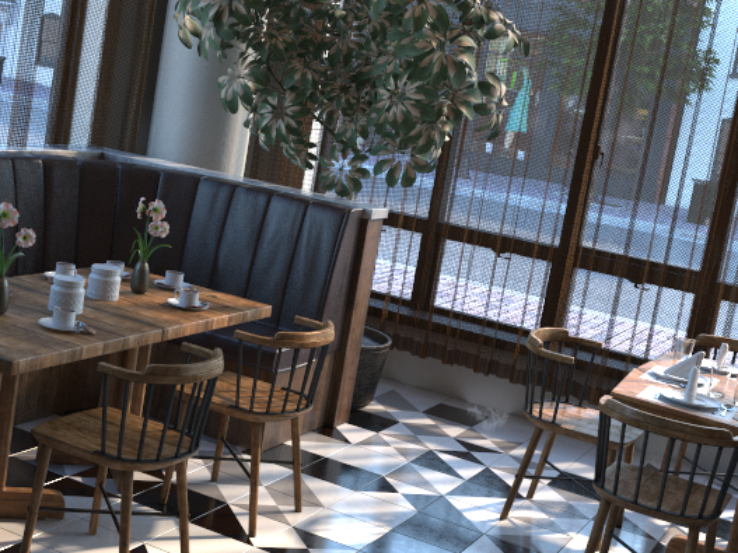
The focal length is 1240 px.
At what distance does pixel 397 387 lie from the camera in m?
7.49

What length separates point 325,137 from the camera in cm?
751

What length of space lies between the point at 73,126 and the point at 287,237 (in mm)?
1540

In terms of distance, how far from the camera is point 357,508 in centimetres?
533

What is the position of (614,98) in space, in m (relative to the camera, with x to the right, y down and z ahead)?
(1.31, -0.96, 6.75)

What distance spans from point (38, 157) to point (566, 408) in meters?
2.86

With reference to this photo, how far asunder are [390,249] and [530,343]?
2136 millimetres

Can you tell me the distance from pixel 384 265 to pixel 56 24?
2.39 m

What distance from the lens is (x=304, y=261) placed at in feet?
20.1

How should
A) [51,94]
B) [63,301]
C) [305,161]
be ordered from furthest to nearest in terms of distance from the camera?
[305,161] > [51,94] > [63,301]

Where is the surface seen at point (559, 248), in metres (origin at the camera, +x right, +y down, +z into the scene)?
(1.10, -0.17, 7.31)

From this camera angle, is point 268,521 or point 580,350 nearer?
point 268,521

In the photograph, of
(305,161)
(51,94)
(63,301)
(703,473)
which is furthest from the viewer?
(305,161)

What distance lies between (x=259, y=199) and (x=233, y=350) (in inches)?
35.1

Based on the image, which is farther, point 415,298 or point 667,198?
point 415,298

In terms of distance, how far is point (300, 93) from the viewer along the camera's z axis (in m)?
6.38

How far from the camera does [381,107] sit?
609 cm

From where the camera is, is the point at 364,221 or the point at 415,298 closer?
the point at 364,221

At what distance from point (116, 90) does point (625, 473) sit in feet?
12.3

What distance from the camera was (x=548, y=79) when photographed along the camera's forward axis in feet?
22.9

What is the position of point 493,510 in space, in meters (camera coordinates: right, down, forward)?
(0.55, 1.04, 5.63)

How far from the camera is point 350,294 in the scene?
6315 millimetres

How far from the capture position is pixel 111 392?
5208 millimetres
